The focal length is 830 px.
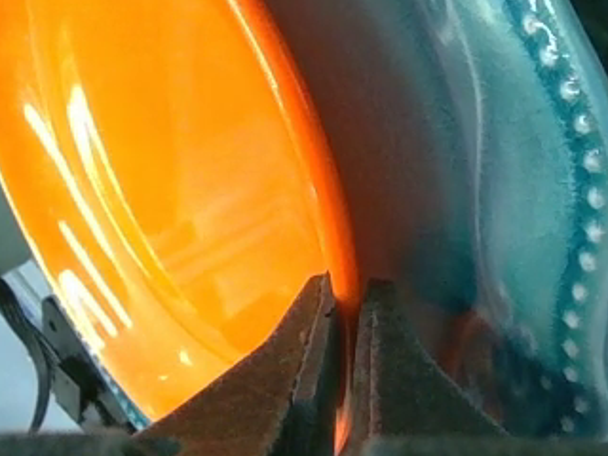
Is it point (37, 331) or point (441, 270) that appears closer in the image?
point (441, 270)

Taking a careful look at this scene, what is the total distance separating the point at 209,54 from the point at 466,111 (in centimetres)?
8.2

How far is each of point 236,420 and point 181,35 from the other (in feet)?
0.398

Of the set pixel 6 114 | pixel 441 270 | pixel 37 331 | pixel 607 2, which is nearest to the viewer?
pixel 607 2

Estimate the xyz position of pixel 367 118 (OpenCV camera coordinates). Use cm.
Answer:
(1.0, -1.7, 12.6)

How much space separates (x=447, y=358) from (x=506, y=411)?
0.014 m

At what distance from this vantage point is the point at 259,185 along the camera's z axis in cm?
18.4

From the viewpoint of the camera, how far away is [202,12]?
0.176 metres

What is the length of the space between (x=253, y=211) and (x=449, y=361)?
69 mm

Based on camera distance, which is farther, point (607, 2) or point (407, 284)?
point (407, 284)

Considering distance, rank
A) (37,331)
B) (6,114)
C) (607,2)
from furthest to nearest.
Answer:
(37,331) → (6,114) → (607,2)

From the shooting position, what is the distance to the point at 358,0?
4.84 inches

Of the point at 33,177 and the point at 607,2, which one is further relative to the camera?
the point at 33,177

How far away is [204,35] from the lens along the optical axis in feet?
0.589

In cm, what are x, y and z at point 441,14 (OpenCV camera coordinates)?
(1.9, -3.0, 11.2)

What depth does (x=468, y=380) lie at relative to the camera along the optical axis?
0.433 ft

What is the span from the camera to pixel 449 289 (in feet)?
0.427

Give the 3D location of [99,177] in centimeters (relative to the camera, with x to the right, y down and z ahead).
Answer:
(-5.4, -1.4, 22.7)

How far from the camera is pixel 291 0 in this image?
0.411 feet

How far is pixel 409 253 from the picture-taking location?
0.434 ft

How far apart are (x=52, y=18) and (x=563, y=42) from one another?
0.497ft

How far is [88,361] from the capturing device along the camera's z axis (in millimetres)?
365
